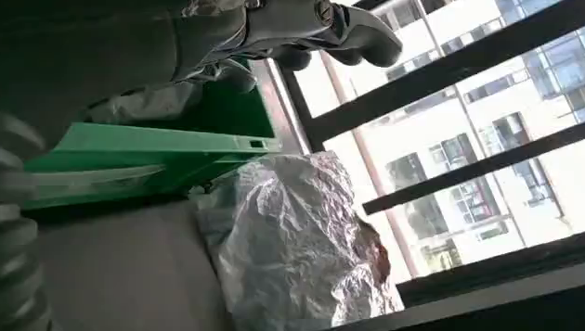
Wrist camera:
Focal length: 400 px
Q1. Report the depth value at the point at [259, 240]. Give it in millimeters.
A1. 426 mm

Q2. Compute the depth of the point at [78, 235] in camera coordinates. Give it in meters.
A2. 0.274 m

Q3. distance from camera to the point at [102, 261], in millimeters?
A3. 282 mm

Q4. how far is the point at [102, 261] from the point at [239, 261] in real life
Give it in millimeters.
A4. 146 mm

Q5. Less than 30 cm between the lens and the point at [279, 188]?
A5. nope

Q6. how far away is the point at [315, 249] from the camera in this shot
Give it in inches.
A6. 18.0 in

